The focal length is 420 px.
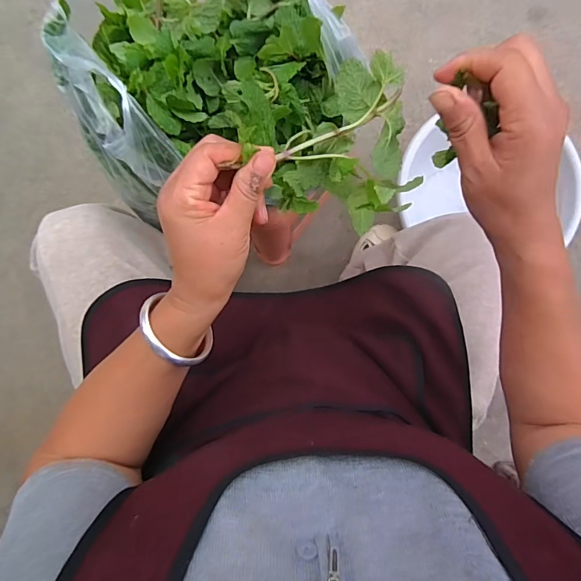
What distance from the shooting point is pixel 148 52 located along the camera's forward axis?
385 millimetres

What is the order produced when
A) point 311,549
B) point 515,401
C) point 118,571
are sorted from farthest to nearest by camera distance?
1. point 515,401
2. point 311,549
3. point 118,571

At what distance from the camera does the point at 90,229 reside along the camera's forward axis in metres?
0.451

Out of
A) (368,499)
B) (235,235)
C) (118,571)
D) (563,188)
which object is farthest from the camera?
(563,188)

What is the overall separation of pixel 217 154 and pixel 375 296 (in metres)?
0.291

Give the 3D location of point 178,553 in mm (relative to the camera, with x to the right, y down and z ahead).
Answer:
(-58, 136, 216)

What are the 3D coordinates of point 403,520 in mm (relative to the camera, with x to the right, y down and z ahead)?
(64, 130, 236)

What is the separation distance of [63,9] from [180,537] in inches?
18.10

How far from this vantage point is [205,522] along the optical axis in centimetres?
23.1

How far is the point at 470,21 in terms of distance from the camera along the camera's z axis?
92.3cm

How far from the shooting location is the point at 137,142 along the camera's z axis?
385mm

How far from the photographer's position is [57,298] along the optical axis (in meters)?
0.445

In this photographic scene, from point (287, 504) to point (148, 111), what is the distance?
0.332 meters

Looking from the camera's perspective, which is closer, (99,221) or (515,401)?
(515,401)

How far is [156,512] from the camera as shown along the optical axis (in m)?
0.239

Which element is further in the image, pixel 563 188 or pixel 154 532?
pixel 563 188

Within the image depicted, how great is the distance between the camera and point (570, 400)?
329 mm

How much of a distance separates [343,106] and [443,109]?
0.091 metres

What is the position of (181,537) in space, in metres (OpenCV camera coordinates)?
(-0.058, 0.133, 0.223)

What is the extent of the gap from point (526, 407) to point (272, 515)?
24.8cm

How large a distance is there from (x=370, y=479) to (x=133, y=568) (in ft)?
0.459

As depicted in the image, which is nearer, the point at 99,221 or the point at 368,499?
the point at 368,499

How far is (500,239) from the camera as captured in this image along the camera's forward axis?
282 mm
